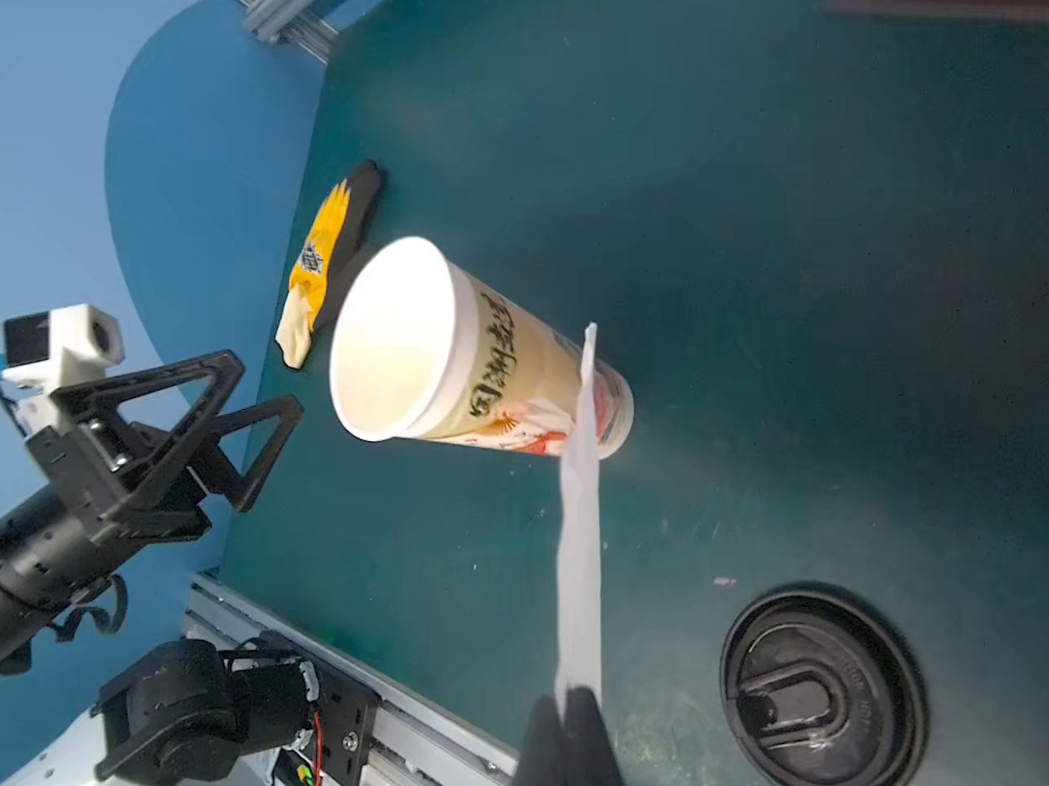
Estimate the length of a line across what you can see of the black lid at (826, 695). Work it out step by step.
Physical size ≈ 8.6 cm
Endpoints: (754, 762), (892, 636)
Size in the image = √((892 − 754)² + (762 − 636)²) = 187 px
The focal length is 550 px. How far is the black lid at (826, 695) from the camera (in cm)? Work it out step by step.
Distance from the camera = focal length × physical size / size in the image = 550 × 8.6 / 187 = 25.3 cm
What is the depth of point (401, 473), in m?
0.481
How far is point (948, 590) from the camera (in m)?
0.238
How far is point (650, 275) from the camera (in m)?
0.360
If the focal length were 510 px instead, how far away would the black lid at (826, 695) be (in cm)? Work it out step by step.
Distance from the camera = focal length × physical size / size in the image = 510 × 8.6 / 187 = 23.5 cm
